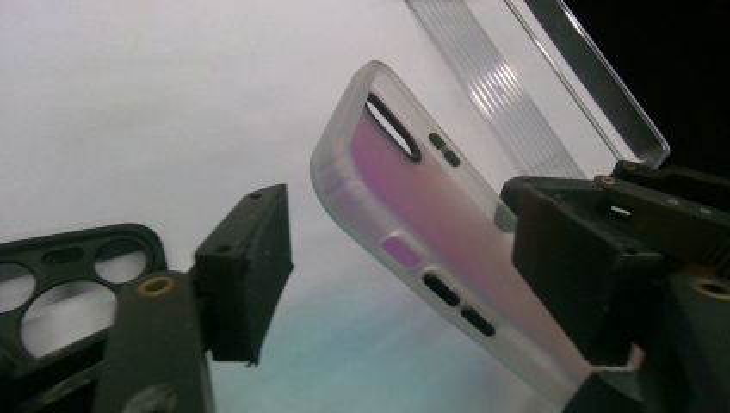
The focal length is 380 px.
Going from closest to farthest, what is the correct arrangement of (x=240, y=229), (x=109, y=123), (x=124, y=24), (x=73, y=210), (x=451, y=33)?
(x=240, y=229) < (x=73, y=210) < (x=109, y=123) < (x=124, y=24) < (x=451, y=33)

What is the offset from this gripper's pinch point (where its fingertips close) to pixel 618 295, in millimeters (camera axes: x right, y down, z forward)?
(35, 14, -45)

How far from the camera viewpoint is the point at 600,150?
0.41m

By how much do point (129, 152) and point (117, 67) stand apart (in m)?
0.05

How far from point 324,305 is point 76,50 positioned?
0.18m

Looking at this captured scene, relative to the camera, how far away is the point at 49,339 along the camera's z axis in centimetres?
13.9

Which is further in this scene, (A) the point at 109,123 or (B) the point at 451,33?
(B) the point at 451,33

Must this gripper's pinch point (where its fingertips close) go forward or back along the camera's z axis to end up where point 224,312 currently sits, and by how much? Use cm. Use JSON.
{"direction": "back", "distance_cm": 4.2}

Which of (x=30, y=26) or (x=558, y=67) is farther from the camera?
(x=558, y=67)

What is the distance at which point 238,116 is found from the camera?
217 mm

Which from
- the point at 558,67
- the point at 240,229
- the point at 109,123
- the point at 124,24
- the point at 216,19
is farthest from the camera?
the point at 558,67

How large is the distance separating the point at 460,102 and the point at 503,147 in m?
0.06

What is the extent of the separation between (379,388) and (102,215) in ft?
0.51

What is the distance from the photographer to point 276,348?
17.6 centimetres

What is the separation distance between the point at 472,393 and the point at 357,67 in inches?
9.18

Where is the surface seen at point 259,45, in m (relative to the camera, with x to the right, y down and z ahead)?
(-0.070, -0.106, 0.245)

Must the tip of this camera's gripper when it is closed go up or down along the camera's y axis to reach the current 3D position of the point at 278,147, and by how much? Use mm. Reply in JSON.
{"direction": "up", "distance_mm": 37}

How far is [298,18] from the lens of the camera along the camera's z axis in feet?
0.90

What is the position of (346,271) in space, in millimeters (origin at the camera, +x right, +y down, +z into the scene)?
(-10, 36, 210)

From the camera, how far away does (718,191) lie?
0.15 metres

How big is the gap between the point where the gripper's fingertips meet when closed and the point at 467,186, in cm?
4.7

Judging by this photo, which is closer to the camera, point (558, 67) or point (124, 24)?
point (124, 24)

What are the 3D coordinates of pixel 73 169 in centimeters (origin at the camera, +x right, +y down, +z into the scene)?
(-13.0, -1.7, 16.5)

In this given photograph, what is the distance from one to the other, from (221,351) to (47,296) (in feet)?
0.39

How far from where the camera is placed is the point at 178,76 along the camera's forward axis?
0.683 feet

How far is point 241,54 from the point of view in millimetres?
236

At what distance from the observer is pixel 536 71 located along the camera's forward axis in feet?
1.36
